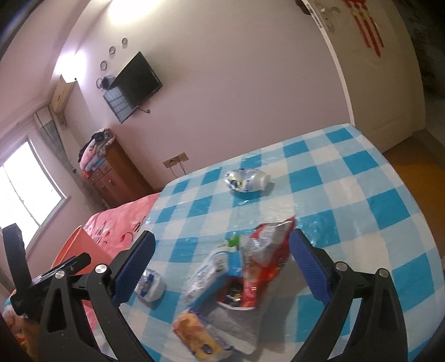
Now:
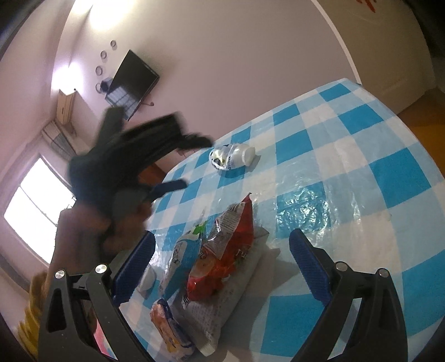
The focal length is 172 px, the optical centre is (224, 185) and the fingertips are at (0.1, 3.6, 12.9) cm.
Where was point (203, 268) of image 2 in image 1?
[254, 274]
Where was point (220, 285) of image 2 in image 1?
[266, 288]
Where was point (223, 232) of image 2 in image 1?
[271, 244]
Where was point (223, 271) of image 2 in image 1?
[268, 276]
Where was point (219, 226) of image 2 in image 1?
[264, 240]
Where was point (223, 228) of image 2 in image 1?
[272, 241]
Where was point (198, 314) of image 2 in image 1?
[237, 317]
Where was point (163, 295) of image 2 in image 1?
[192, 305]
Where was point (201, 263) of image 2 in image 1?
[251, 271]
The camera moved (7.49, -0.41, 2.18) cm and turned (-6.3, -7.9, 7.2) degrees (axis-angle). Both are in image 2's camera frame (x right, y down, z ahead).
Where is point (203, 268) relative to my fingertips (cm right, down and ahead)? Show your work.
Same point in image 1: (254, 274)
Lens distortion: too large to triangulate
Depth by eye ≈ 12.7 cm
Right of the camera ≈ -1.7 cm
Down from the camera ≈ 6.7 cm
Offset = (right, down, depth) − fingertips = (-1.7, 6.7, 12.7) − (0.1, 3.6, 12.9) = (-1.8, 3.1, -0.2) cm
Between the fingers? no
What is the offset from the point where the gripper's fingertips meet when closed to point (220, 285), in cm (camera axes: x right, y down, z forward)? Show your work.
Same point in image 1: (266, 288)
Lens distortion: too large to triangulate
Depth by eye ≈ 12.5 cm
Right of the camera ≈ -0.3 cm
Down from the camera ≈ 8.3 cm
Offset = (right, down, depth) − fingertips = (-0.3, 8.3, 12.5) − (0.1, 3.6, 12.9) = (-0.4, 4.7, -0.4) cm
Between the fingers? no
